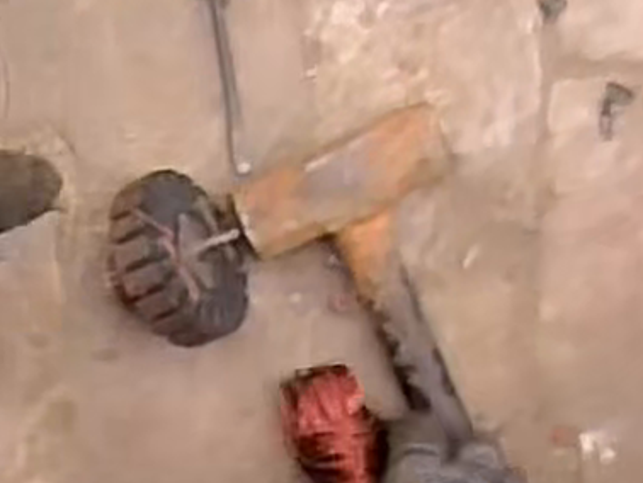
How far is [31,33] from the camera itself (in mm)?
613

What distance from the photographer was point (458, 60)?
0.658m

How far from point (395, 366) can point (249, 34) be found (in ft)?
0.564

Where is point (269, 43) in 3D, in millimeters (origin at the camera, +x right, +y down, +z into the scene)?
(-25, -94, 638)

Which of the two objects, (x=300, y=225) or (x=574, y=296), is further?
(x=574, y=296)

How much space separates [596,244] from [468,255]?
0.063 meters

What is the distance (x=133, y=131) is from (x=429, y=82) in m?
0.145

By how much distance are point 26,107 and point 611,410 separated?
1.075 feet

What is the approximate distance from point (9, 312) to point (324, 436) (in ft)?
0.521

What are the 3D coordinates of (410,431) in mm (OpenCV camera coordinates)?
(41, 87, 617)

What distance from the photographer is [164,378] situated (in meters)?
0.630

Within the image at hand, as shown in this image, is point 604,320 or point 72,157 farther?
point 604,320

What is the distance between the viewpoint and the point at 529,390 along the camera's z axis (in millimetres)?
684

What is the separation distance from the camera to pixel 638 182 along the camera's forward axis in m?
0.681

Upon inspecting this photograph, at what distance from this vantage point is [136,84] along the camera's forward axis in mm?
625

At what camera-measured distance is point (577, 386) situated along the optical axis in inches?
27.00

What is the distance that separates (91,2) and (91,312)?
14.6 cm

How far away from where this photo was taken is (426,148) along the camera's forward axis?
2.030 ft

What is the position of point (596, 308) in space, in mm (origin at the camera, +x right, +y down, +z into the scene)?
(136, 34, 683)

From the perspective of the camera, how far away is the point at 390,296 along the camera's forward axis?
0.632 meters

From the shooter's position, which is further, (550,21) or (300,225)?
(550,21)
